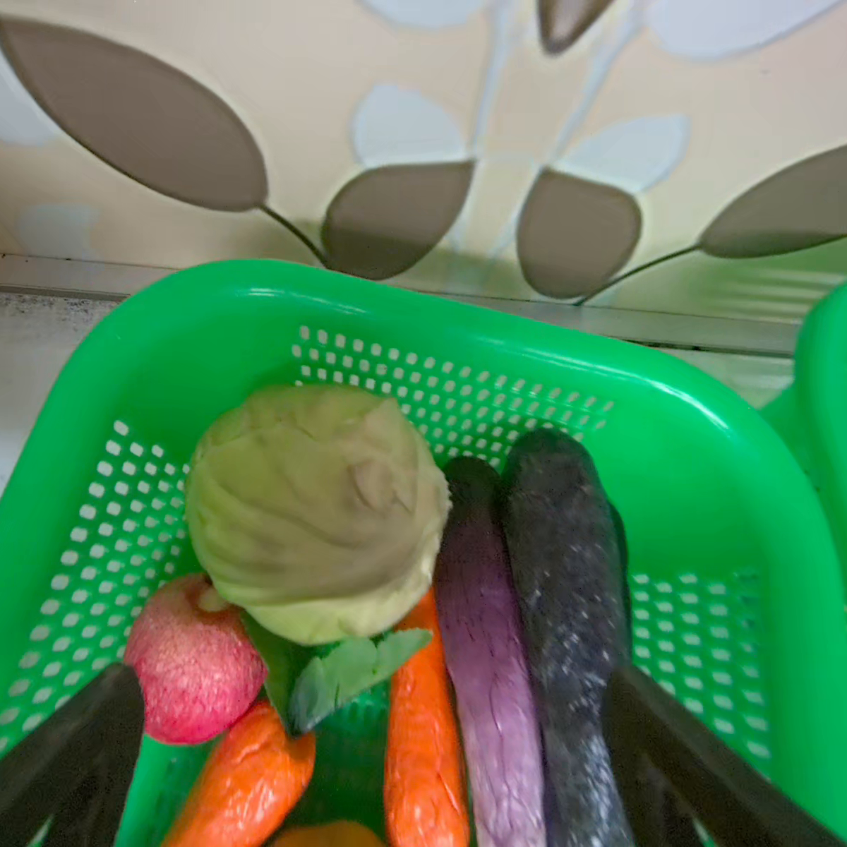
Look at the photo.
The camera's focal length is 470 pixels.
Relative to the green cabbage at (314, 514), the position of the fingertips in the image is lower.
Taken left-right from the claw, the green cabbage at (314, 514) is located 1.8 cm to the left.
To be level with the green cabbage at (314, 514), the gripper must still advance 6.1 cm.
